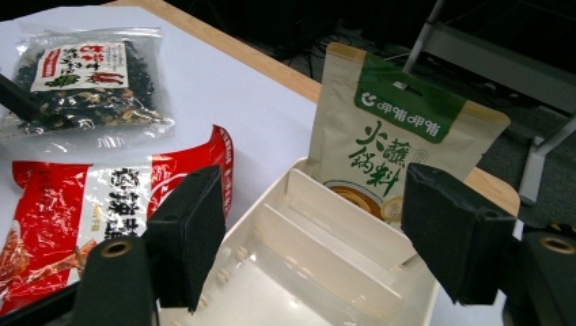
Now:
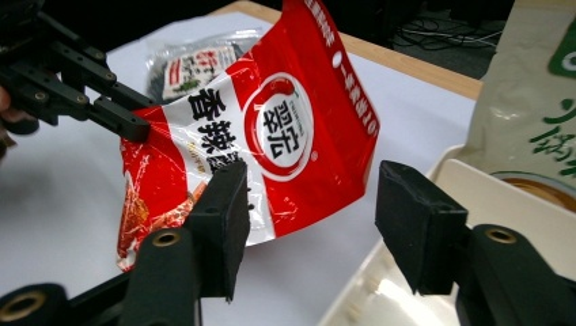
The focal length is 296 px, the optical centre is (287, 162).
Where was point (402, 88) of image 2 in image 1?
[284, 102]
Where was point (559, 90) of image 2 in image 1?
[362, 119]
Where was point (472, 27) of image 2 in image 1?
[377, 48]
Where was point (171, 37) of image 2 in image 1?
[54, 22]
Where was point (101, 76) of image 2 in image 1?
out of view
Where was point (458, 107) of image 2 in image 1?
hidden
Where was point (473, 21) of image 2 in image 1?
[379, 42]
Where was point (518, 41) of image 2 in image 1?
[334, 78]
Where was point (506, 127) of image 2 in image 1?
[333, 144]
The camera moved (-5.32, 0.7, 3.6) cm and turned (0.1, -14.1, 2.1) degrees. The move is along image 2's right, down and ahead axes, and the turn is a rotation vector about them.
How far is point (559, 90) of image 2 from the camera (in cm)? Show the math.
Match in image 1: (362, 119)
Lens distortion: small
With the camera's turn undone = (362, 119) rotated by (-0.1, 14.1, -2.1) degrees = (445, 111)
Shift in x = 445 - 559 = -114 px
Pixels from centre = 445 - 287 = 158 px
Depth = (focal length × move right - pixels from centre × move ahead) / shift = (296 × (-5.32) - 158 × 3.6) / (-114) = (-1574.72 - 568.8) / (-114) = -2143.52 / (-114) = 18.8 cm
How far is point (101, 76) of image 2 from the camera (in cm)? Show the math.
Match in image 1: out of view, so can't triangulate
Depth by eye ≈ 22.4 cm
